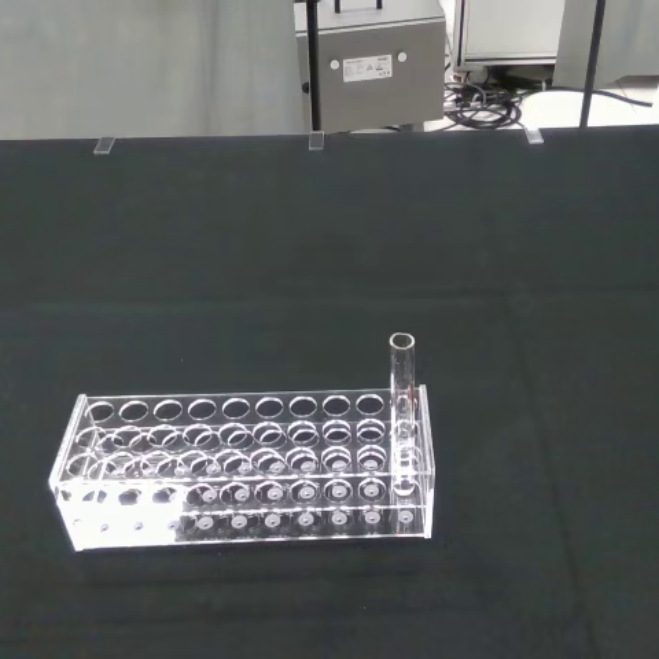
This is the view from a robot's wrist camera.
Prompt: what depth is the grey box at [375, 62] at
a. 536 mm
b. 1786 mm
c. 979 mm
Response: b.

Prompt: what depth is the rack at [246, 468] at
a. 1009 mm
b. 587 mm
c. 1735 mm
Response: b.

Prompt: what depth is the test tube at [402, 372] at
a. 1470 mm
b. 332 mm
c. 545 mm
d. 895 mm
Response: c.

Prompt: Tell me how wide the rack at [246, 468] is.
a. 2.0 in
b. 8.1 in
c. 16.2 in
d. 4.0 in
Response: d.

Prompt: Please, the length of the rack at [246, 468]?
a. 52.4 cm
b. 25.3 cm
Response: b.

